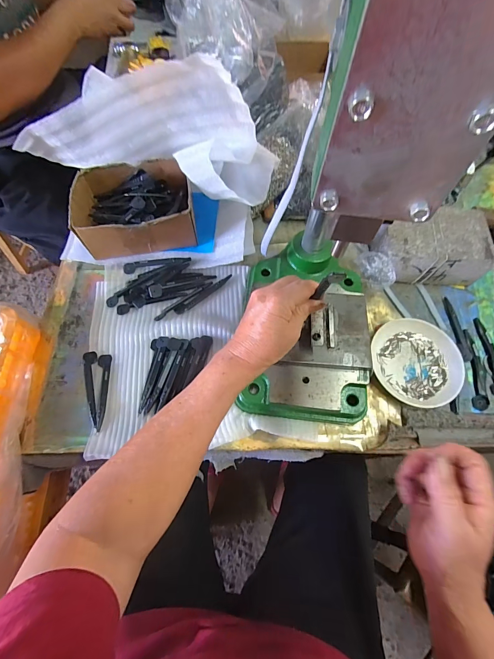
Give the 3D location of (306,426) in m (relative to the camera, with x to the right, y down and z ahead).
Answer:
(0.072, 0.118, 0.385)

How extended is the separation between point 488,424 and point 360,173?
1.212 feet

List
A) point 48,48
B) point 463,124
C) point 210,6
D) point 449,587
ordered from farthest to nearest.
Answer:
point 48,48
point 210,6
point 449,587
point 463,124

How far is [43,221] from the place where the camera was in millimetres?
644

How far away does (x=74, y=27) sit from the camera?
20.41 inches

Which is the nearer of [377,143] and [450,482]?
[377,143]

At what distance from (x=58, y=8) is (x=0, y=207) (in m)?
0.366

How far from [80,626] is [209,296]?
1.166ft

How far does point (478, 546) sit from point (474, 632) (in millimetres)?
64

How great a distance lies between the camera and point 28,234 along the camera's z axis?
2.110 feet

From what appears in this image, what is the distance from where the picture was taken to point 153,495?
0.801 ft

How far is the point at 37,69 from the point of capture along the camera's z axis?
0.511 meters

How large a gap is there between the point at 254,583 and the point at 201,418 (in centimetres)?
27.6

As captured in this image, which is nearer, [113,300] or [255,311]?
[255,311]

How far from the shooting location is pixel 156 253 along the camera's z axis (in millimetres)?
473

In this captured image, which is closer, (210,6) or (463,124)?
(463,124)

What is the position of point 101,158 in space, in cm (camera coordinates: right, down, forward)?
(-21.8, -25.7, 47.7)

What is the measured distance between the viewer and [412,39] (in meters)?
0.124

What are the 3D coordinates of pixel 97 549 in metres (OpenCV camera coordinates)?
(-0.104, 0.153, 0.221)

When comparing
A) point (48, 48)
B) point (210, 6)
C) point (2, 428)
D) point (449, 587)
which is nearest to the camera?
point (449, 587)

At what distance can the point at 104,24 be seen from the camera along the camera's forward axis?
54.5cm

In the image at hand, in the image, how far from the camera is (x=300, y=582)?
0.377m

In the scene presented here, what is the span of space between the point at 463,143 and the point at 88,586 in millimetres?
331
